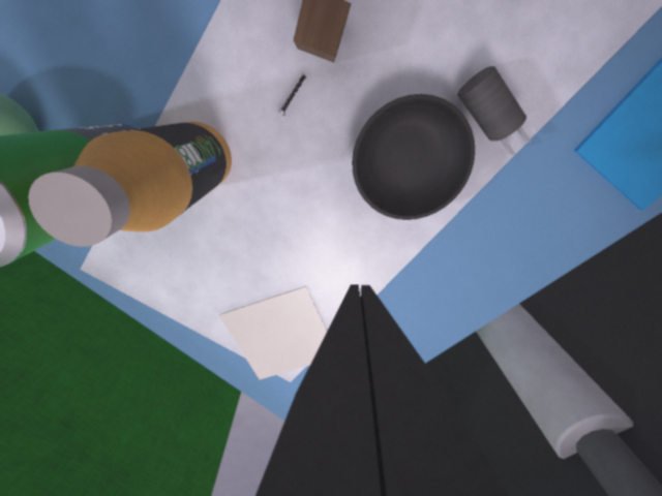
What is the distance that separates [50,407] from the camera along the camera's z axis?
392 mm

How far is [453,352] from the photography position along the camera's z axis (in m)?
0.60

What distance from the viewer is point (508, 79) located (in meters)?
0.23

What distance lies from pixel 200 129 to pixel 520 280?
30.3 cm

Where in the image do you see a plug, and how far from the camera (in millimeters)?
(493, 106), 212 millimeters

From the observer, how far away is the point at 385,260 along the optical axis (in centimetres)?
28.8

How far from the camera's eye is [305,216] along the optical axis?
26.9 centimetres

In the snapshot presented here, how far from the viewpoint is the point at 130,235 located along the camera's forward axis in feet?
0.90

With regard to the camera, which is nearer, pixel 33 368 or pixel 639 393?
pixel 639 393

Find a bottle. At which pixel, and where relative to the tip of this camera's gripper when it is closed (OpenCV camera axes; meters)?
(130,182), offset (-0.100, -0.049, -0.002)

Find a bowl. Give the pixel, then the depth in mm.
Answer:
(413,156), 246 mm

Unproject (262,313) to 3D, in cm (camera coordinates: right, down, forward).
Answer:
(-6.7, 6.4, 30.8)

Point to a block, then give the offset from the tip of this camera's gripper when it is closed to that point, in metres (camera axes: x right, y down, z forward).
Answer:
[321,27], offset (-0.018, -0.149, 0.045)

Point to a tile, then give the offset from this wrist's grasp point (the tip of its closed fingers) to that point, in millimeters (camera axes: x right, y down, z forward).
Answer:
[277, 332], offset (-66, 64, 177)

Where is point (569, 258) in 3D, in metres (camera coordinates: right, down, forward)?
(0.220, 0.010, 0.293)

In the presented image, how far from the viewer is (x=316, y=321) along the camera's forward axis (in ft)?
1.03

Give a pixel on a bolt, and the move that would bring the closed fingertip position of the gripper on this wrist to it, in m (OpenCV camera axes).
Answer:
(292,95), offset (-0.040, -0.129, 0.086)

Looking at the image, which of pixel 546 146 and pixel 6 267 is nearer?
pixel 546 146

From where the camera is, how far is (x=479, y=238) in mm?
283

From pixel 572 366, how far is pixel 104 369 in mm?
653

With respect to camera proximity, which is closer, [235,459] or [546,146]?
[546,146]

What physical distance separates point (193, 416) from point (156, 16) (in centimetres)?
54.7

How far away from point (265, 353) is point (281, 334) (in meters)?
0.03
